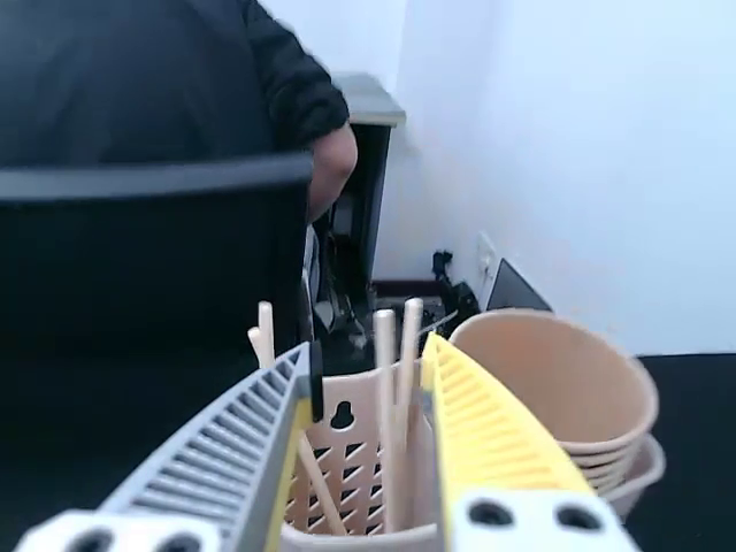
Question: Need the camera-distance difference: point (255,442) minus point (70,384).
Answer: -31.4 cm

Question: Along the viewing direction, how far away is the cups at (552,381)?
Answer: 23.0 cm

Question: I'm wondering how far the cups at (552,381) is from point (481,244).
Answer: 135.1 cm

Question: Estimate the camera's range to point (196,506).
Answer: 7.8 cm

